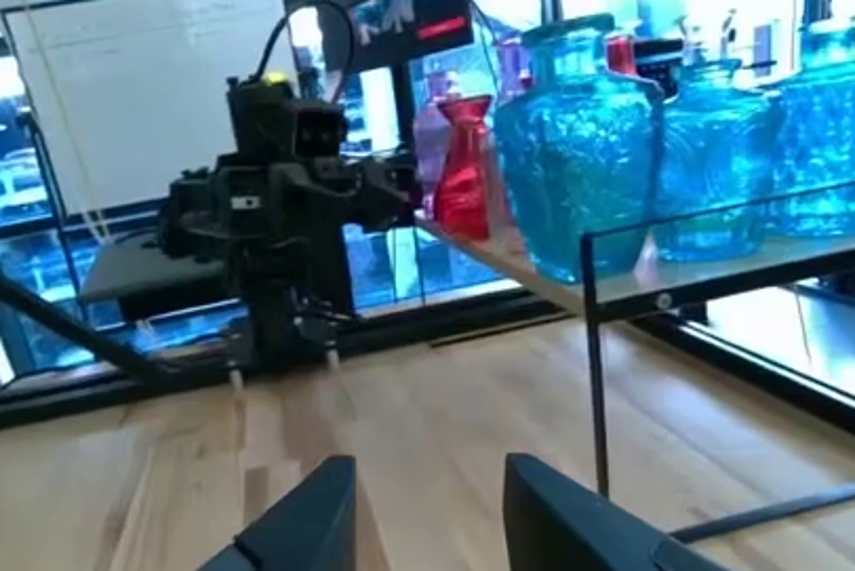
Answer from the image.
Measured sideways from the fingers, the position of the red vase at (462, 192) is 2 inches right.
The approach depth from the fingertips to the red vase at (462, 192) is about 17 inches.
